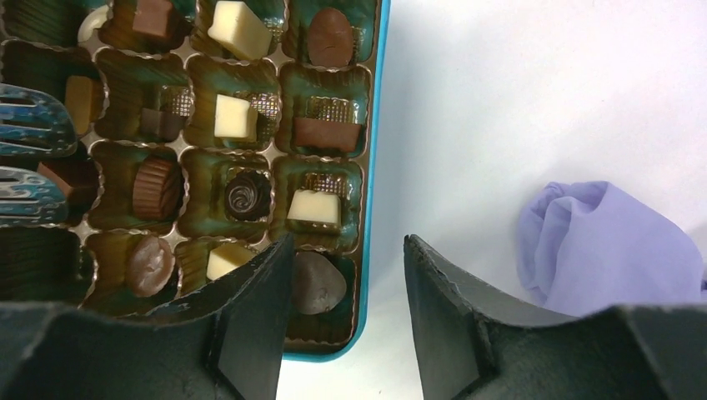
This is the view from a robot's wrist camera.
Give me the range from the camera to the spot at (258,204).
Approx. 19.7 cm
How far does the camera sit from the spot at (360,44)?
Approx. 20.0 cm
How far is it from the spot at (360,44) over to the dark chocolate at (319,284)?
Approx. 13.4 cm
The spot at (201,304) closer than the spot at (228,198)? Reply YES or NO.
YES
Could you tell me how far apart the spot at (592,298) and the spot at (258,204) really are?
Approx. 16.1 cm
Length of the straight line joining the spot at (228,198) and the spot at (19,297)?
Approx. 10.9 cm
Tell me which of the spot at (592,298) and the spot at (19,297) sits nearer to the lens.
The spot at (592,298)
